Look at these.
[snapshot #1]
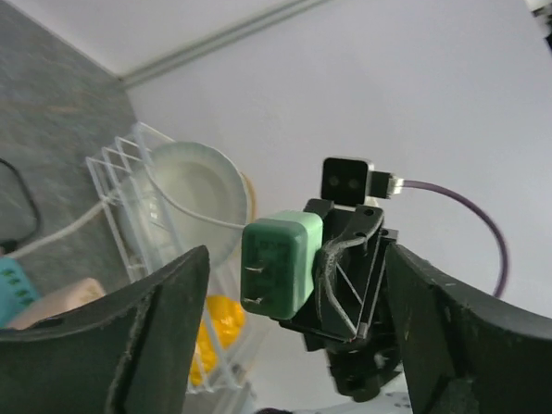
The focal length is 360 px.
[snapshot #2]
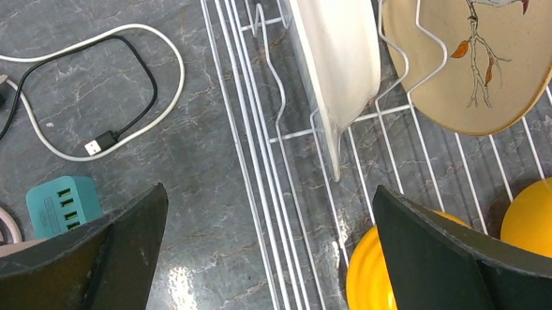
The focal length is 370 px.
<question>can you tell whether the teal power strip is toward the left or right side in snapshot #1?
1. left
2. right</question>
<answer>1</answer>
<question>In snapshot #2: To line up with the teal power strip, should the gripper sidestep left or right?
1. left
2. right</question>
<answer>1</answer>
